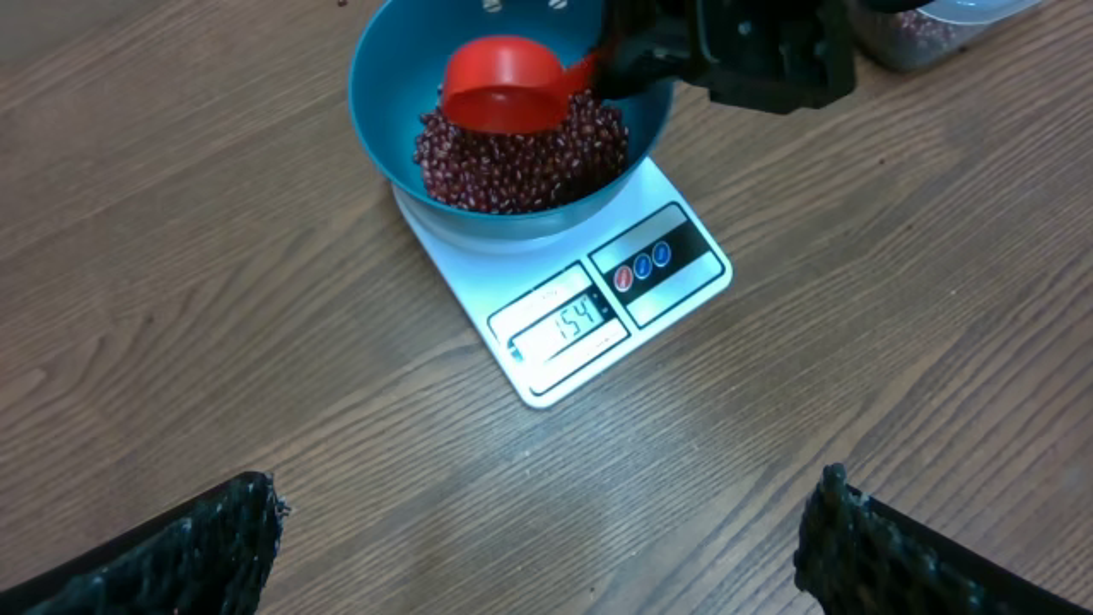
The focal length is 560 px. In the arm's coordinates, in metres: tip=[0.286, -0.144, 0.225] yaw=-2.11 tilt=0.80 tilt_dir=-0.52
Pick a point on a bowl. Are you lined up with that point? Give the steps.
Bowl: pixel (419, 28)
Where the gripper would land if it went straight down: (551, 506)
Gap right in the picture ≈ -0.078 m
Gap up in the picture ≈ 0.254 m
Picture right, in the arm's axes = (cos(yaw), sin(yaw)) = (cos(-2.11), sin(-2.11)) = (-0.513, -0.858)
Picture up, in the arm's axes = (-sin(yaw), cos(yaw)) = (0.858, -0.513)
Move = gap right × picture right + gap up × picture up = -0.078 × (-0.513, -0.858) + 0.254 × (0.858, -0.513) = (0.258, -0.063) m
Goal = tip + move = (0.286, -0.144) + (0.258, -0.063) = (0.544, -0.207) m
Length of the move = √(0.258² + (-0.063)²) = 0.266 m
Lined up (within 0.02 m)? 0.266 ≥ 0.02, so no
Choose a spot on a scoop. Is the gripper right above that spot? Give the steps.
Scoop: pixel (509, 86)
Where the gripper would land if it went straight down: (551, 506)
Gap right in the picture ≈ -0.020 m
Gap up in the picture ≈ 0.179 m
Picture right, in the arm's axes = (cos(yaw), sin(yaw)) = (cos(-2.11), sin(-2.11)) = (-0.513, -0.858)
Picture up, in the arm's axes = (-sin(yaw), cos(yaw)) = (0.858, -0.513)
Move = gap right × picture right + gap up × picture up = -0.020 × (-0.513, -0.858) + 0.179 × (0.858, -0.513) = (0.164, -0.075) m
Goal = tip + move = (0.286, -0.144) + (0.164, -0.075) = (0.450, -0.219) m
Length of the move = √(0.164² + (-0.075)²) = 0.180 m
Lined up (within 0.02 m)? 0.180 ≥ 0.02, so no
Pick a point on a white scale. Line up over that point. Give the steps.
White scale: pixel (571, 296)
Where the gripper would land if it went straight down: (551, 506)
Gap right in the picture ≈ 0.011 m
Gap up in the picture ≈ 0.120 m
Picture right, in the arm's axes = (cos(yaw), sin(yaw)) = (cos(-2.11), sin(-2.11)) = (-0.513, -0.858)
Picture up, in the arm's axes = (-sin(yaw), cos(yaw)) = (0.858, -0.513)
Move = gap right × picture right + gap up × picture up = 0.011 × (-0.513, -0.858) + 0.120 × (0.858, -0.513) = (0.097, -0.071) m
Goal = tip + move = (0.286, -0.144) + (0.097, -0.071) = (0.383, -0.215) m
Length of the move = √(0.097² + (-0.071)²) = 0.120 m
Lined up already (within 0.02 m)? 0.120 ≥ 0.02, so no
